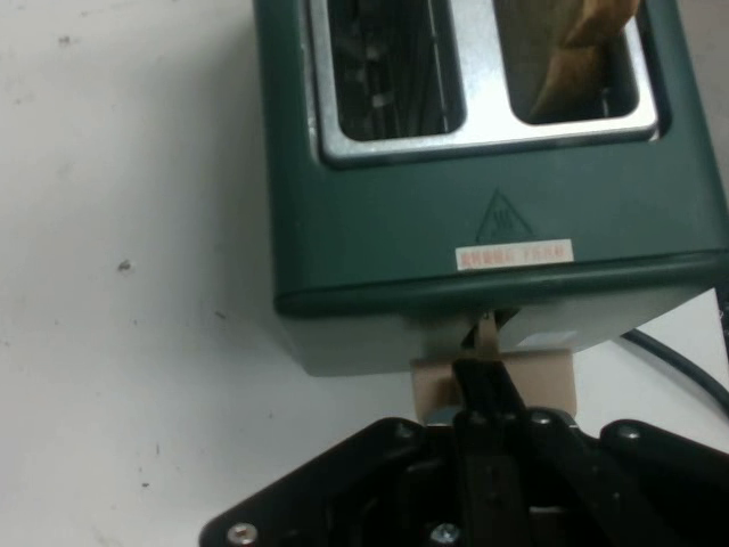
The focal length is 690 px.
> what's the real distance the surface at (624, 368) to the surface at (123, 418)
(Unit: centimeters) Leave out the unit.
23.8
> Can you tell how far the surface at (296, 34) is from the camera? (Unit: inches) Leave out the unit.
8.0
